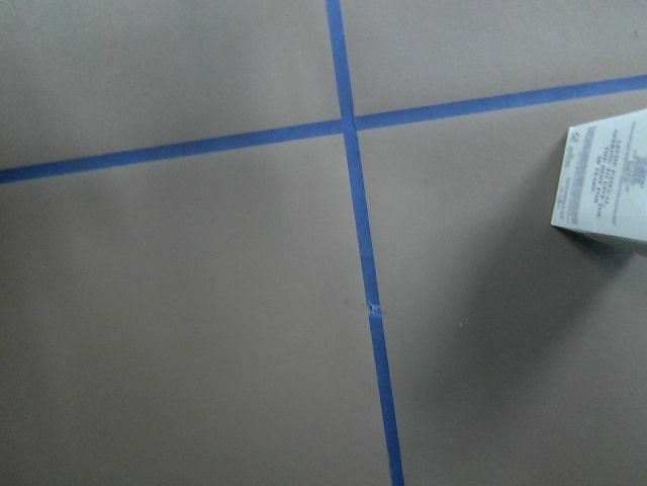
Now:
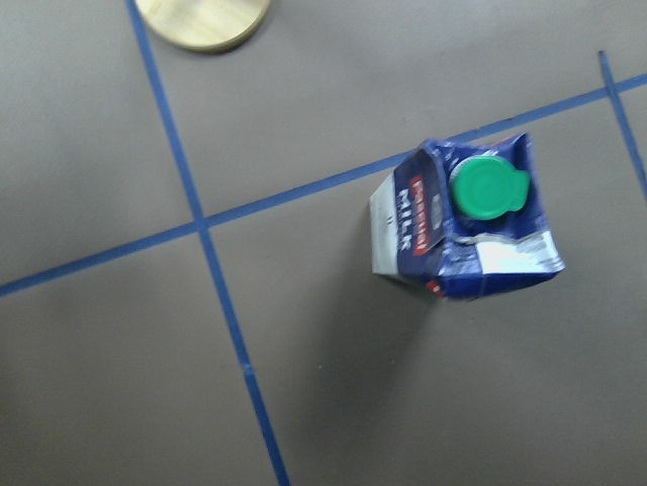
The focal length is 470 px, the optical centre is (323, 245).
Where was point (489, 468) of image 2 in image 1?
[626, 469]
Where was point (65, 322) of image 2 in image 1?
[165, 216]
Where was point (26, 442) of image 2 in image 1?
[104, 348]
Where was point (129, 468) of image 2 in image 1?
[219, 396]
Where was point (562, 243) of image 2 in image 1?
out of view
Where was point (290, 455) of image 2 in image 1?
[405, 415]
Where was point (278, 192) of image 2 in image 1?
[454, 100]
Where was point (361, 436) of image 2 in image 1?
[490, 410]
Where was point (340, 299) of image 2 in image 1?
[502, 248]
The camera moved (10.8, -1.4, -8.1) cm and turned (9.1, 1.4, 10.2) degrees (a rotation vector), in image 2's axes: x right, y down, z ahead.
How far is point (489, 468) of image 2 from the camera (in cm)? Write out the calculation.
Same point in image 1: (626, 469)
Lens distortion: small
Without the rotation = (626, 469) rotated by (-9.1, -1.4, -10.2) degrees = (678, 501)
Parallax in x = 678 - 489 = 189 px
Pixels from centre = 678 - 323 = 355 px
Depth = (focal length * move right - pixels from centre * move ahead) / parallax = (470 * 10.8 - 355 * (-8.1)) / 189 = (5076 - (-2875.5)) / 189 = 7951.5 / 189 = 42.1 cm
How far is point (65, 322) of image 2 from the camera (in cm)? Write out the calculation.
Same point in image 1: (165, 216)
Lens distortion: small
Without the rotation = (165, 216) rotated by (-9.1, -1.4, -10.2) degrees = (155, 321)
Parallax in x = 155 - 65 = 90 px
Pixels from centre = 155 - 323 = -168 px
Depth = (focal length * move right - pixels from centre * move ahead) / parallax = (470 * 10.8 - (-168) * (-8.1)) / 90 = (5076 - 1360.8) / 90 = 3715.2 / 90 = 41.3 cm
